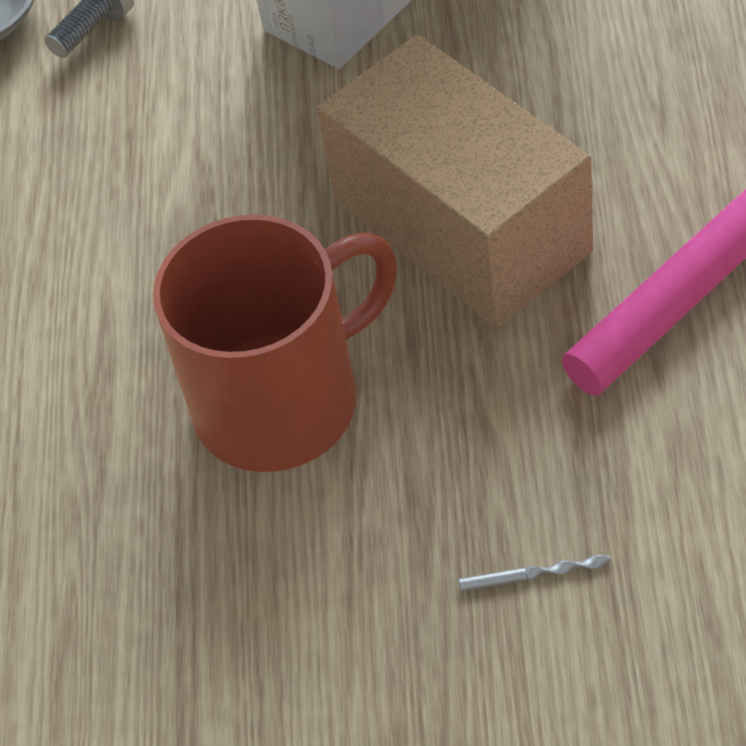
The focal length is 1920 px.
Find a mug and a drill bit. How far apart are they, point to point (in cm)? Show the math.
Mug: pixel (256, 307), depth: about 92.4 cm
Drill bit: pixel (529, 573), depth: about 85.0 cm
Offset in the image plane: about 17.4 cm
Depth offset = 92.4 - 85.0 = 7.4 cm
Total distance = sqrt(offset in the image plane^2 + depth offset^2) = sqrt(17.4^2 + 7.4^2) = 18.9 cm
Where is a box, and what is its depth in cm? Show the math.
Pixel: (459, 178)
Edges: (346, 85), (573, 266)
Size in pixels = sqrt((573 - 346)^2 + (266 - 85)^2) = 290 px
Actual size: about 14.3 cm
Depth = focal length * actual size / size in pixels = 1920 * 14.3 / 290 = 94.7 cm
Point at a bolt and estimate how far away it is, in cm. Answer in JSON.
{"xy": [83, 23], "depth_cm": 106.5}
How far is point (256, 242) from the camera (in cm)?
88.5
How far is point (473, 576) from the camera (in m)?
0.852
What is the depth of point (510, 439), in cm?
89.7
